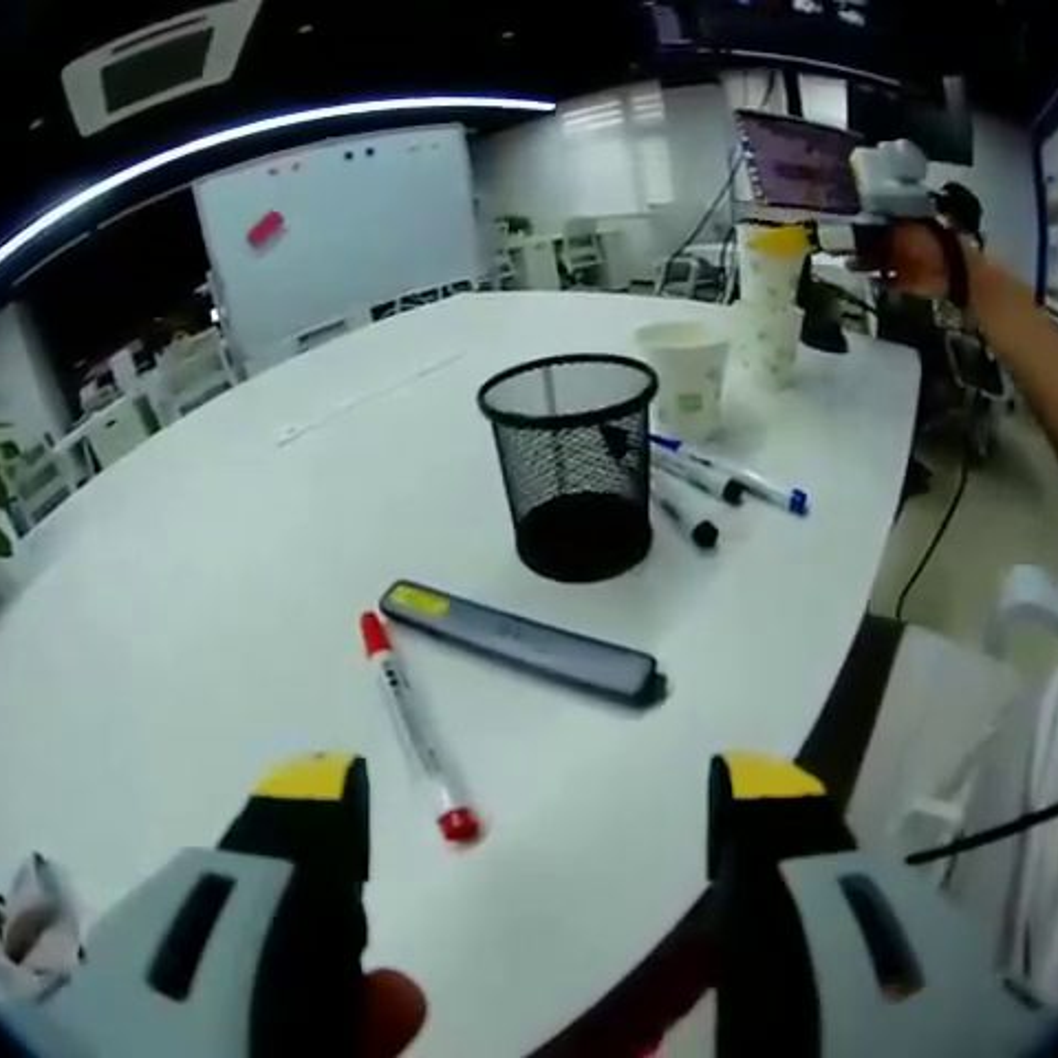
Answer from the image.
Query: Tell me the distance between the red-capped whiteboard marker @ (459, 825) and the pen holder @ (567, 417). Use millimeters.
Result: about 165 millimeters
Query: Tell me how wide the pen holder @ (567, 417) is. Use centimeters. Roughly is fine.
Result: about 7 centimeters
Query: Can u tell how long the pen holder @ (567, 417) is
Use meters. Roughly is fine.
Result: about 0.13 meters
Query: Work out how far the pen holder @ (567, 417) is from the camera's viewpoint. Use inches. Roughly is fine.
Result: about 7 inches
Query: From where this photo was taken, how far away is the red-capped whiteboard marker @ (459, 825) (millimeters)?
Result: about 145 millimeters
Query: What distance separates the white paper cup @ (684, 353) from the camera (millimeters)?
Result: about 296 millimeters
